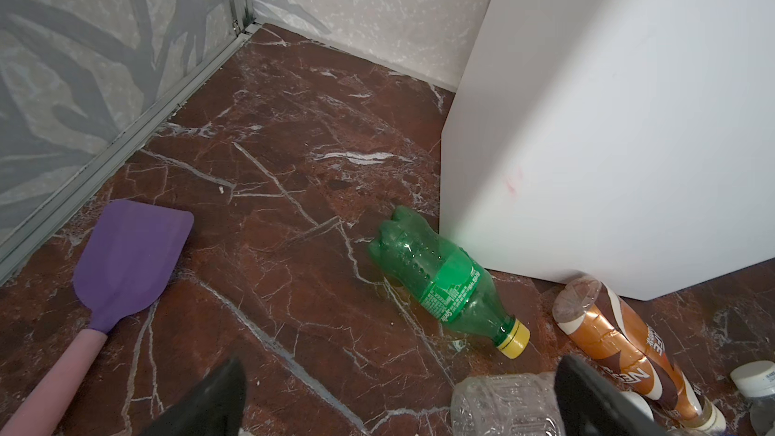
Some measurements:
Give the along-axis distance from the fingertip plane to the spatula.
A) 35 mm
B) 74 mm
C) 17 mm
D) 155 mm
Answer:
D)
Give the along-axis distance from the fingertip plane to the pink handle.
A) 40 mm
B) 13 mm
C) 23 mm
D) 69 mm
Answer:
D)
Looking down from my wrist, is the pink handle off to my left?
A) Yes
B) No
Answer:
A)
